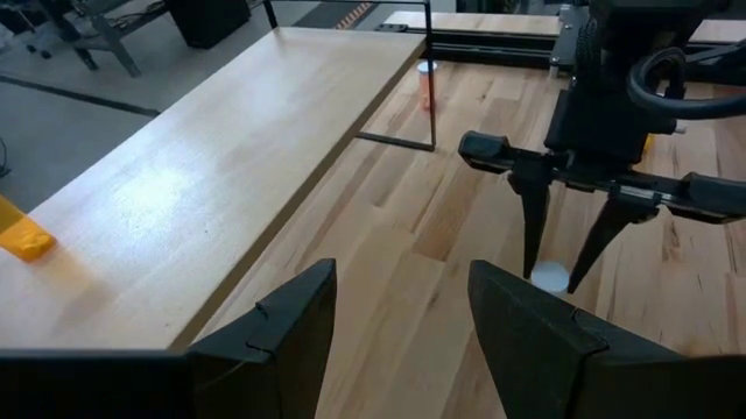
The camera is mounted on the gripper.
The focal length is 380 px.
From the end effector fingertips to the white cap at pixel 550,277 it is 27.8 centimetres.
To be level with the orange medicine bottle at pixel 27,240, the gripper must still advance 13.2 centimetres.
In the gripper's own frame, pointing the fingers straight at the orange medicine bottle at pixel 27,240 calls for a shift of 24.4 centimetres to the left and 4.8 centimetres down.
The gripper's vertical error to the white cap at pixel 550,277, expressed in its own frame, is 11.6 centimetres down.
